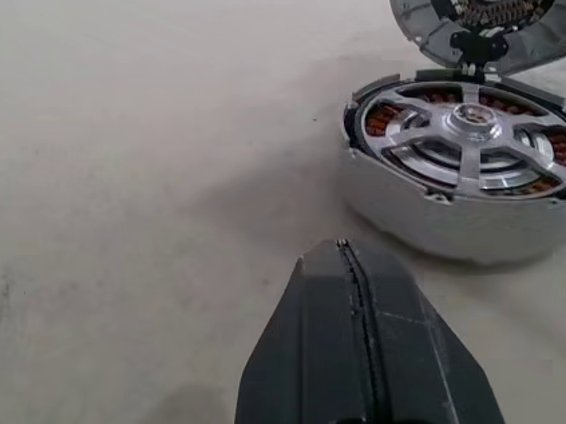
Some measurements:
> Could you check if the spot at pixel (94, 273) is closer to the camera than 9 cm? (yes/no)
no
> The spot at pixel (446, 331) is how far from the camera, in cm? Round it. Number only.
7
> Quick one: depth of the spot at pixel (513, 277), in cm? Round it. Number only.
16
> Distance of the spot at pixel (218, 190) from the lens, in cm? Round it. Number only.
19
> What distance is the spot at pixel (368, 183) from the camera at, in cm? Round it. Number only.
16
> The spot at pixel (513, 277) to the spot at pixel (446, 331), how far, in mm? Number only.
98
